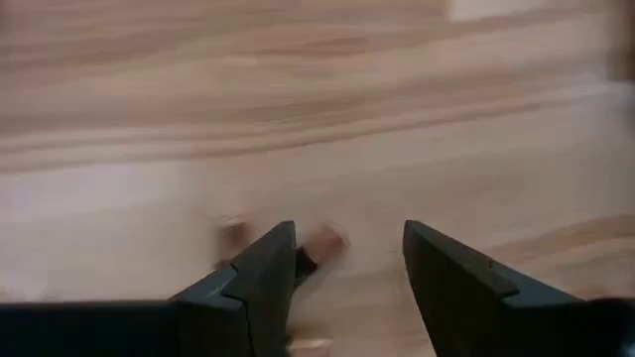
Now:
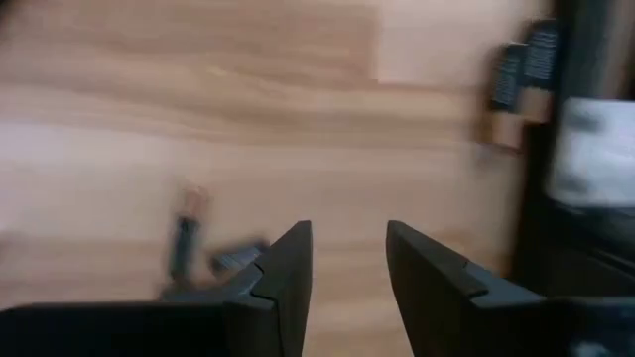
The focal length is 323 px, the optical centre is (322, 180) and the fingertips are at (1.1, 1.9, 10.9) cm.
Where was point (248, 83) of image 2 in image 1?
[281, 66]
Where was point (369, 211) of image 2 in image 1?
[484, 208]
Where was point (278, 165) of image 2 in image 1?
[338, 169]
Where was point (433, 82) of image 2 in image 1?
[540, 5]
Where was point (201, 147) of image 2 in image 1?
[230, 164]
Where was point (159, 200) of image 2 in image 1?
[192, 240]
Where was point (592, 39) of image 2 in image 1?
out of view
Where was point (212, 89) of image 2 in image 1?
[233, 86]
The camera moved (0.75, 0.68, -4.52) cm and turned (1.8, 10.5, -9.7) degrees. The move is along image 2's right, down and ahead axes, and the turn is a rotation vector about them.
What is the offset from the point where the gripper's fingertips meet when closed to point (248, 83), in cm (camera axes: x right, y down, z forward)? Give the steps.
Match in image 1: (281, 66)
Lens distortion: small
Corrected for the turn = (281, 66) rotated by (-1.8, -10.5, 9.7) degrees = (240, 63)
Disparity in y = 63 - 83 = -20 px
Pixels from centre = 63 - 180 = -117 px
Depth = (focal length · move down - pixels from centre · move ahead) / disparity = (323 · 0.68 - (-117) · (-4.52)) / (-20) = (219.64 - 528.84) / (-20) = -309.2 / (-20) = 15.5 cm
Right of the camera = (x - centre x) · depth / focal length = (248 - 322) · 15.5 / 323 = -3.6 cm
Down from the camera = (y - centre y) · depth / focal length = (83 - 180) · 15.5 / 323 = -4.7 cm
From the fingertips = (right, down, depth) - fingertips = (-3.6, -4.7, 15.5) - (1.1, 1.9, 10.9) = (-4.7, -6.6, 4.6) cm
Would closing now pinch that exact spot? no
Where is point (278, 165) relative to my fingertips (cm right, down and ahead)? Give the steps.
Match in image 1: (338, 169)
Lens distortion: small
Corrected for the turn = (338, 169) rotated by (-1.8, -10.5, 9.7) degrees = (280, 177)
Disparity in y = 177 - 165 = 12 px
Pixels from centre = 177 - 180 = -3 px
Depth = (focal length · move down - pixels from centre · move ahead) / disparity = (323 · 0.68 - (-3) · (-4.52)) / 12 = (219.64 - 13.56) / 12 = 206.08 / 12 = 17.2 cm
Right of the camera = (x - centre x) · depth / focal length = (278 - 322) · 17.2 / 323 = -2.3 cm
Down from the camera = (y - centre y) · depth / focal length = (165 - 180) · 17.2 / 323 = -0.8 cm
From the fingertips = (right, down, depth) - fingertips = (-2.3, -0.8, 17.2) - (1.1, 1.9, 10.9) = (-3.4, -2.7, 6.3) cm
Would closing now pinch that exact spot? no
